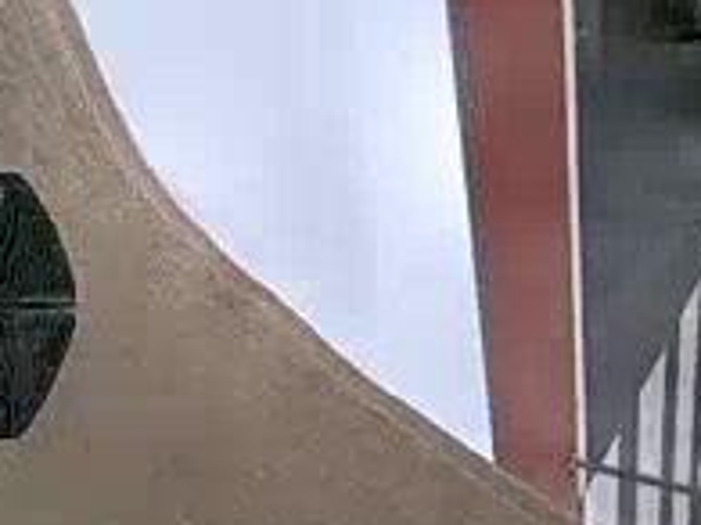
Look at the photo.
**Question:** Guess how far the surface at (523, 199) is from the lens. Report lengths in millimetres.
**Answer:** roughly 2820 millimetres

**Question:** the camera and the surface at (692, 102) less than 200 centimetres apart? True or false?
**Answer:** false

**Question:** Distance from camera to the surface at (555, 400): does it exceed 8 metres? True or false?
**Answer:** false

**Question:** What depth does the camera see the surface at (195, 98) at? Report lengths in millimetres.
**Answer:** roughly 313 millimetres

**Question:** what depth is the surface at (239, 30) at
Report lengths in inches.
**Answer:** roughly 13.0 inches

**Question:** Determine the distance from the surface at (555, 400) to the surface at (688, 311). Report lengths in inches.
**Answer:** roughly 93.3 inches

